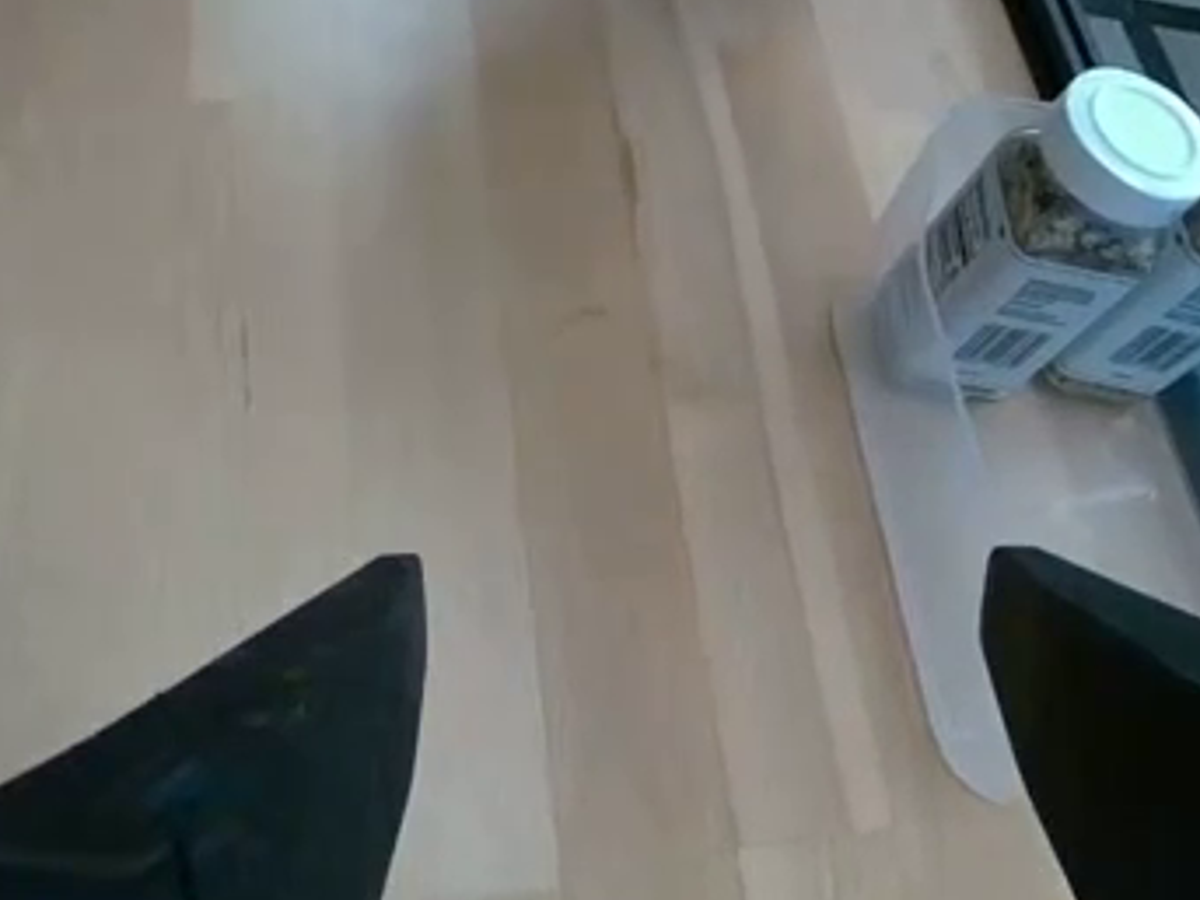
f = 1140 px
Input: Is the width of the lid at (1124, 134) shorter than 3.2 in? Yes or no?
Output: Yes.
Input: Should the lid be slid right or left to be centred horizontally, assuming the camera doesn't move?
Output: Left.
